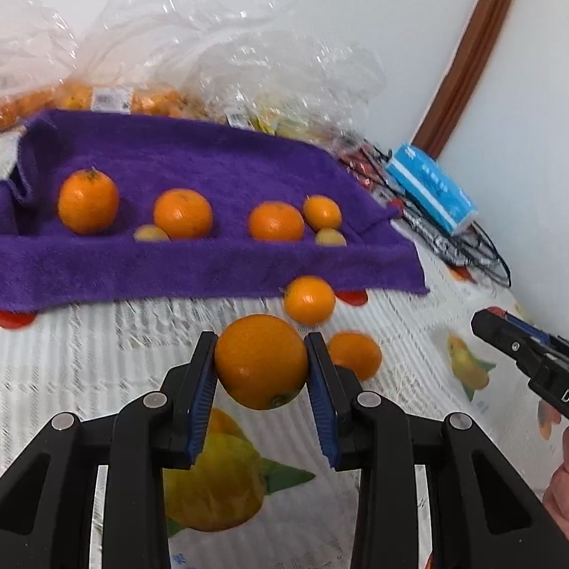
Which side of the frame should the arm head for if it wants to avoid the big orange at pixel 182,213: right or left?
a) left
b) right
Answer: b
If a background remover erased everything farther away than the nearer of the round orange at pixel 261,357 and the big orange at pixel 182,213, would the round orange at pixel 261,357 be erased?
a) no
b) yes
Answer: a
